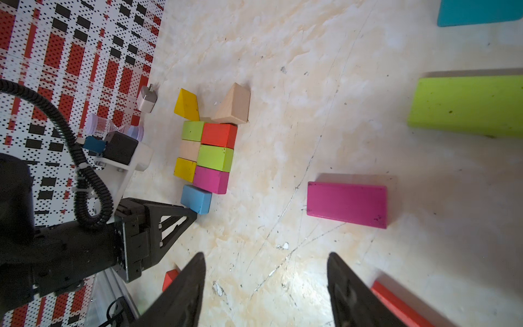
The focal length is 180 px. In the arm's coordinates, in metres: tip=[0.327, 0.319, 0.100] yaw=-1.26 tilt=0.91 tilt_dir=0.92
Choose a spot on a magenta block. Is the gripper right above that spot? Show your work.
Magenta block: pixel (353, 203)
Where the gripper would land: (323, 242)
Offset right in the image ≈ 0.032 m
Offset up in the image ≈ 0.031 m
Image right, in the arm's axes = (cos(yaw), sin(yaw)) = (cos(-1.26), sin(-1.26)) = (0.306, -0.952)
Image up, in the arm's axes = (-sin(yaw), cos(yaw)) = (0.952, 0.306)
Move = offset right × image right + offset up × image up = 0.032 × (0.306, -0.952) + 0.031 × (0.952, 0.306) = (0.039, -0.021) m
Goal = tip + move = (0.327, 0.319) + (0.039, -0.021) = (0.366, 0.298) m
Distance to move = √(0.039² + (-0.021)²) = 0.044 m
Lined up (within 0.02 m)? 0.044 ≥ 0.02, so no
